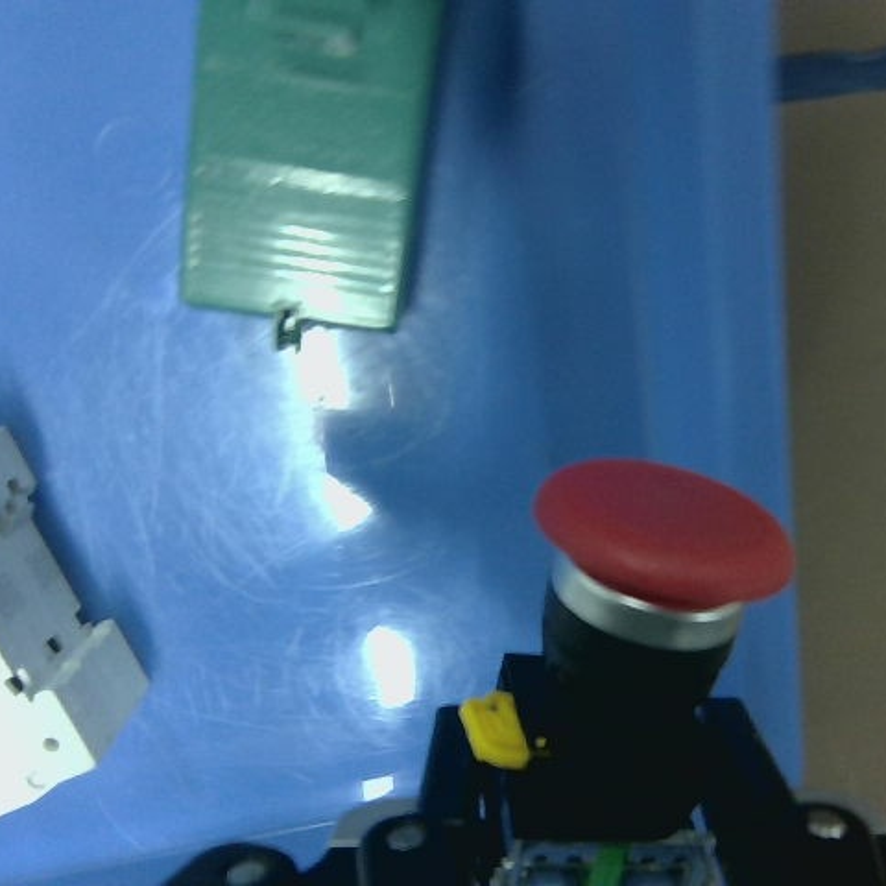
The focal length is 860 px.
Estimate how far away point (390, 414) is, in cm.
20.6
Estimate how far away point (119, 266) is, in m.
0.191
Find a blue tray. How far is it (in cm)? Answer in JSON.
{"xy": [303, 534], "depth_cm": 21.1}
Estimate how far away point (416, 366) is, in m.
0.204
